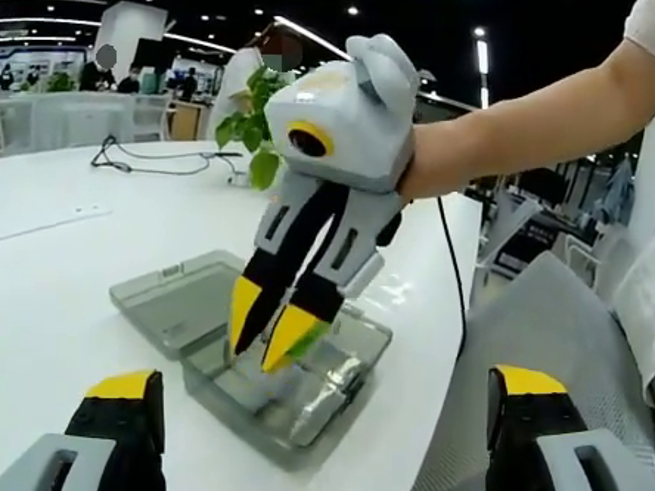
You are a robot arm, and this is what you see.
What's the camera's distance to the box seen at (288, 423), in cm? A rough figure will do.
21cm

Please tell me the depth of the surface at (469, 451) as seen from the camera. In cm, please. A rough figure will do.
21cm

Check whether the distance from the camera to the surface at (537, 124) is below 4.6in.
No

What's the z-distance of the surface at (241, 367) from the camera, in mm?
254mm

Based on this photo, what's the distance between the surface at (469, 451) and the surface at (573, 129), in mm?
284mm

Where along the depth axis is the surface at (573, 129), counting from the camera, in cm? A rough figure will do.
18cm

